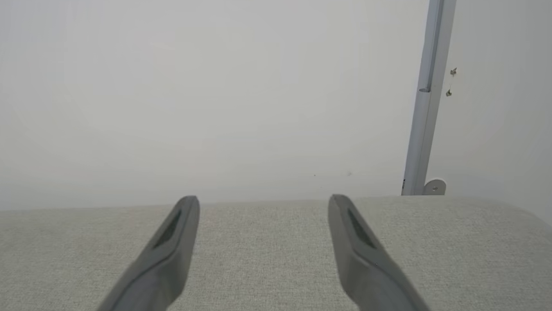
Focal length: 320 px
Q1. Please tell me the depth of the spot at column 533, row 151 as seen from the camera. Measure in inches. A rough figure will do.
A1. 25 inches.

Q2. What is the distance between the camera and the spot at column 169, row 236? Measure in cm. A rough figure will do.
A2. 9 centimetres.

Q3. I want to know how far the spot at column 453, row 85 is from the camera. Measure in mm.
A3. 573 millimetres.

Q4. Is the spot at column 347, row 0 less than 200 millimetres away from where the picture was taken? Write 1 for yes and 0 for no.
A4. 0

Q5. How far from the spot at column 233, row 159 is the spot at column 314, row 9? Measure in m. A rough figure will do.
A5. 0.28 metres.

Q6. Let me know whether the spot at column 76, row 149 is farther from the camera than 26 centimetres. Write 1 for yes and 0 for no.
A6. 1

